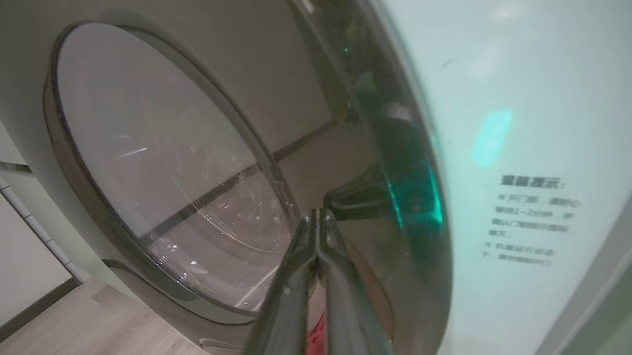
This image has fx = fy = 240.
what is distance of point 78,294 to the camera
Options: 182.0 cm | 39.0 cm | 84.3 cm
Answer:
84.3 cm
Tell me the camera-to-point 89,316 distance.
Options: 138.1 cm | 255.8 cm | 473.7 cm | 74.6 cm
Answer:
74.6 cm
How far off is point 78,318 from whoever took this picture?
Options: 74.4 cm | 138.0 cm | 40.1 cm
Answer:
74.4 cm
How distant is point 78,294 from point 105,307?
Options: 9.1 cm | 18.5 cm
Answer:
18.5 cm
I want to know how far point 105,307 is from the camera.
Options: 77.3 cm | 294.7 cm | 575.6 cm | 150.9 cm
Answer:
77.3 cm
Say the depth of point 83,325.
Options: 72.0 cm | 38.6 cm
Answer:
72.0 cm
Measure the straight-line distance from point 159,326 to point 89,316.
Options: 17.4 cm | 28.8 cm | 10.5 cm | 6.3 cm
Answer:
28.8 cm
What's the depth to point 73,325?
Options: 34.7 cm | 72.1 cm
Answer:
72.1 cm
